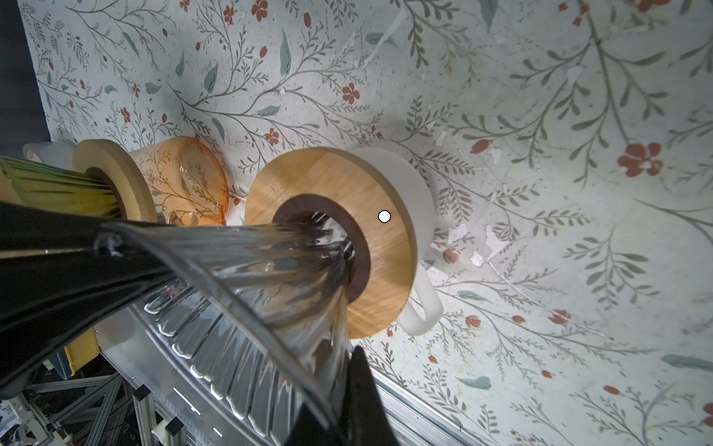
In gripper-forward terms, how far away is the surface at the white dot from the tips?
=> 3.5 centimeters
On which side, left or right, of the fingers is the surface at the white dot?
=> right
